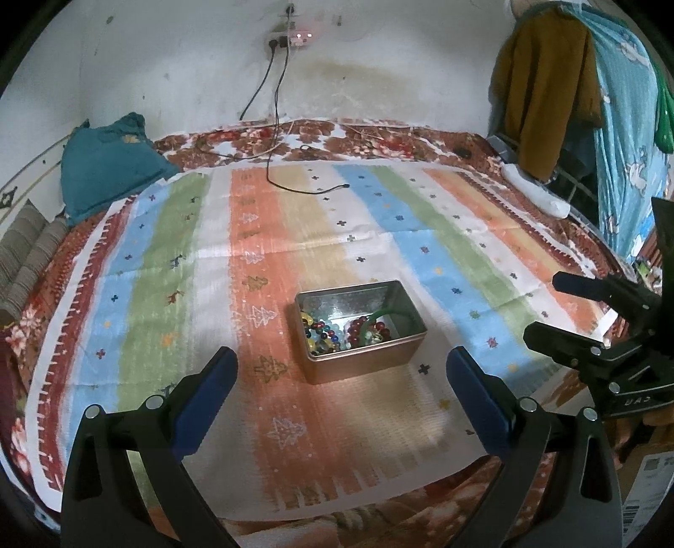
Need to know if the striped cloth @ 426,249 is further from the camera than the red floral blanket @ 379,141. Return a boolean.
false
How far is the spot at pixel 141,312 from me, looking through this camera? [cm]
31.2 cm
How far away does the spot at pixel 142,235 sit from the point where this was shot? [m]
0.439 m
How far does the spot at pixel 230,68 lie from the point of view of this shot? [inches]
27.5 in
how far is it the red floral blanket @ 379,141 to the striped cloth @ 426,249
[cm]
67.4 cm
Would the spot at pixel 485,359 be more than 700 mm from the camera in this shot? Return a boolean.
false
